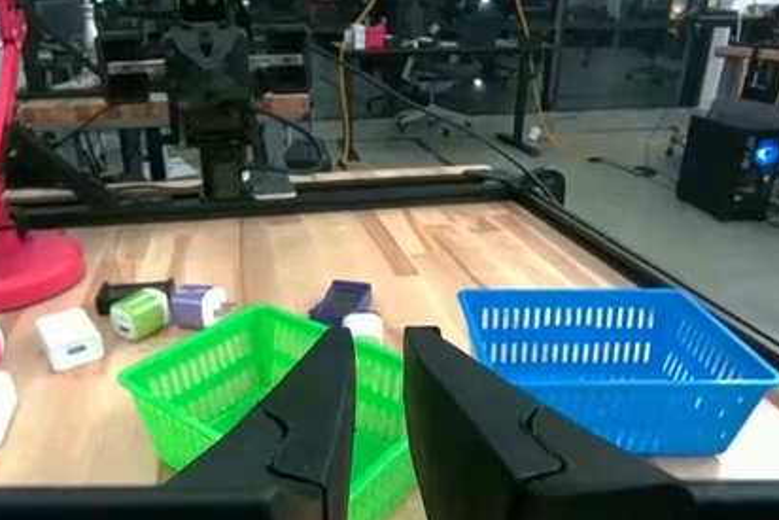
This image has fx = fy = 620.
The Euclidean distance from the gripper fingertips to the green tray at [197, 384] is 0.277 m.
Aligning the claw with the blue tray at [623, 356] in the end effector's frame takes 0.188 m to the right and 0.157 m down.
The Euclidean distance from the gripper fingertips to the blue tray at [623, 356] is 0.368 m.
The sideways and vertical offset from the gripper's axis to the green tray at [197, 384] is 0.091 m to the left and 0.144 m down.
